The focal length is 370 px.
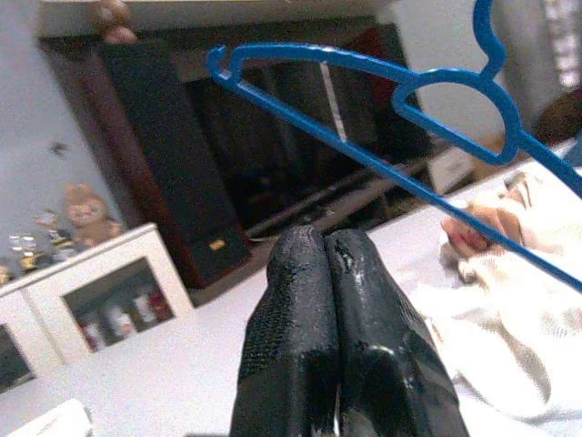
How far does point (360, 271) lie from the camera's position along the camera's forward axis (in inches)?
2.87

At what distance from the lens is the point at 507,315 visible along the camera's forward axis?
1.044 ft

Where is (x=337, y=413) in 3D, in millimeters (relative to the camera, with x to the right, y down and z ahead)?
(7, 33, 62)

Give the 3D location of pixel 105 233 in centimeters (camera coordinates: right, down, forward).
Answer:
(-63.9, 5.7, 124.7)

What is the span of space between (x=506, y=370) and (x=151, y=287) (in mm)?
1003

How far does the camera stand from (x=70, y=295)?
94.5cm

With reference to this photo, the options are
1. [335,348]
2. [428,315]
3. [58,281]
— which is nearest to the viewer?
[335,348]

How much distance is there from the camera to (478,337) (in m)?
0.305

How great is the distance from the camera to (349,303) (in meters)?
0.067

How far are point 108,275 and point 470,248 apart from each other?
916 mm

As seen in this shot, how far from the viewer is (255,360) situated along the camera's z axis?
61 mm

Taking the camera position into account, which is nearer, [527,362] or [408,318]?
[408,318]

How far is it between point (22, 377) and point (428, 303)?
3.174 ft

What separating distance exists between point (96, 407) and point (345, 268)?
57.4 cm

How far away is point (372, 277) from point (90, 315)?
1112mm

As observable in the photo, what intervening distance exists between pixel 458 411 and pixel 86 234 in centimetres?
136.5

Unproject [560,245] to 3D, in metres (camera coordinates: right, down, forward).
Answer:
(0.259, 0.028, 0.360)

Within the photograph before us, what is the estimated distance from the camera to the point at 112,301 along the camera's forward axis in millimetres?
1027

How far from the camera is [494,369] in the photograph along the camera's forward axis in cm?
27.5

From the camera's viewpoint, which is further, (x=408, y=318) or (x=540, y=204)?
(x=540, y=204)

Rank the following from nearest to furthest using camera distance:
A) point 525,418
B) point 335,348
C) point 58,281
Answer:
point 335,348, point 525,418, point 58,281

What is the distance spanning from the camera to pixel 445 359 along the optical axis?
0.302 meters

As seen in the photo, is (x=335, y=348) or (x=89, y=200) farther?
(x=89, y=200)
